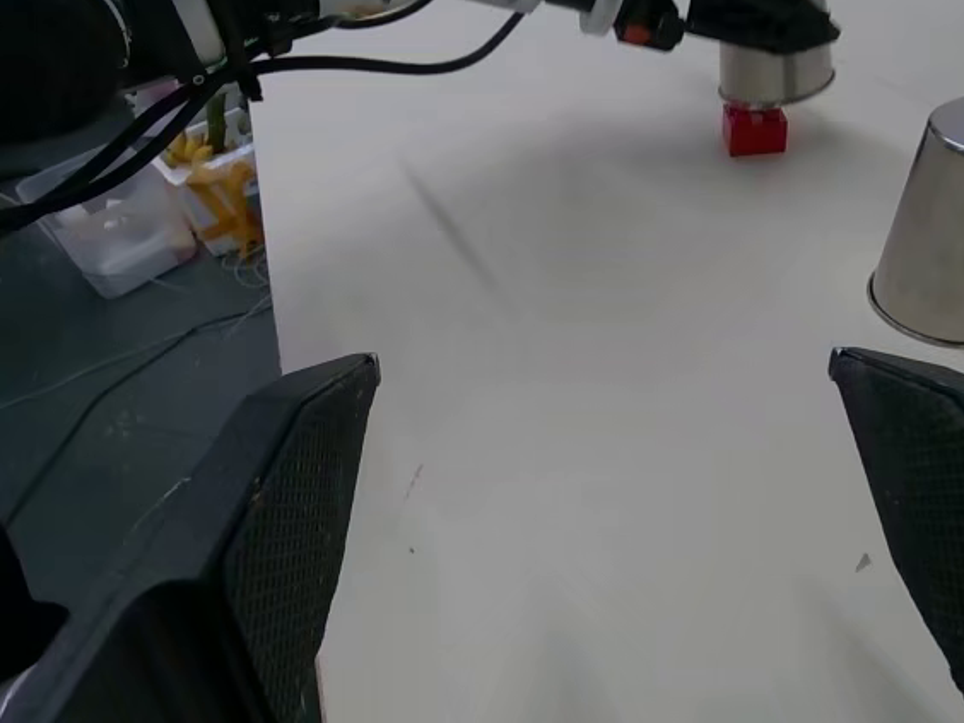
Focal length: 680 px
- would the red block be more than 60 mm across
Return a boolean.
- false
- Measure the red block for me, longest side.
- about 33 mm
